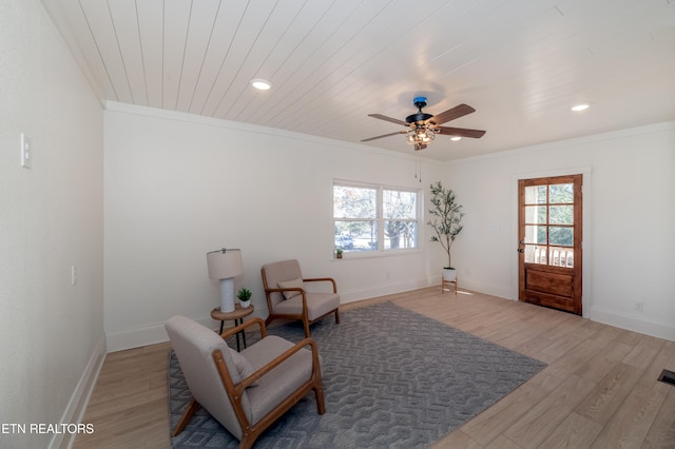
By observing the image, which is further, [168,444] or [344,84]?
[344,84]

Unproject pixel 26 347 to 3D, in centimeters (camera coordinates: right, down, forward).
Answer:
(-144, 57, 127)

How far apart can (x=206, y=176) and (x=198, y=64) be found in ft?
4.83

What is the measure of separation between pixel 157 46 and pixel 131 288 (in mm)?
2462

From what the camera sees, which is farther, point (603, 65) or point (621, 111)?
point (621, 111)

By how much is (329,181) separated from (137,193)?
2.51 metres

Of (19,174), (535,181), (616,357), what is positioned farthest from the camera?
(535,181)

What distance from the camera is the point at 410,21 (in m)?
1.70

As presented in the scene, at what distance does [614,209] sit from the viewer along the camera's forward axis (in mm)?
3809

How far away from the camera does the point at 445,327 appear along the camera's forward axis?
3.64 meters

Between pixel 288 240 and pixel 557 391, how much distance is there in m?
3.31

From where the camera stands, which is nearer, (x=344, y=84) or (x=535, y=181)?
(x=344, y=84)

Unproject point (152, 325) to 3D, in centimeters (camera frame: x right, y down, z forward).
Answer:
(-212, 116, 316)

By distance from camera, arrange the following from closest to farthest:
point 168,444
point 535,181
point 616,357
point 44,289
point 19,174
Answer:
point 19,174
point 44,289
point 168,444
point 616,357
point 535,181

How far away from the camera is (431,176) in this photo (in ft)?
18.8

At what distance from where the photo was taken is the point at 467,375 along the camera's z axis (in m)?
2.55

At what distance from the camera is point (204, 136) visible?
3418 millimetres

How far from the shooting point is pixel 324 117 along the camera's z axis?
3.38 metres

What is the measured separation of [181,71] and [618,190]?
542 cm

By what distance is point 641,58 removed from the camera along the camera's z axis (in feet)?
6.75

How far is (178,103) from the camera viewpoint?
119 inches

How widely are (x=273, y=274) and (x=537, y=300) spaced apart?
4.29m

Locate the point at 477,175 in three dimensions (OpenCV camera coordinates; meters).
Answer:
(2.74, -0.96, 5.39)
